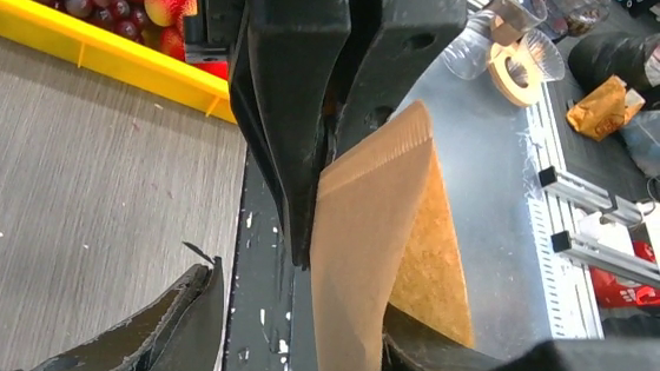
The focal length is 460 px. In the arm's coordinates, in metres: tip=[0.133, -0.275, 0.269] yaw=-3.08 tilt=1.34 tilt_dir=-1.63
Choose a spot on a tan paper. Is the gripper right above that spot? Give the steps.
Tan paper: pixel (370, 190)
Going straight down, the gripper lands at: (127, 367)
Offset right in the picture ≈ -0.005 m (measured parallel to the ground, though from here the point appears right of the landing spot)
Offset up in the picture ≈ 0.001 m
Picture right, in the arm's axes = (cos(yaw), sin(yaw)) = (cos(-3.08), sin(-3.08)) = (-0.998, -0.062)
Picture up, in the arm's axes = (-sin(yaw), cos(yaw)) = (0.062, -0.998)
Move = offset right * picture right + offset up * picture up = -0.005 * (-0.998, -0.062) + 0.001 * (0.062, -0.998) = (0.005, -0.001) m
Goal = tip + move = (0.133, -0.275) + (0.005, -0.001) = (0.138, -0.276) m
Length of the move = sqrt(0.005^2 + (-0.001)^2) = 0.005 m
Lined up (within 0.02 m)? 0.005 < 0.02, so yes
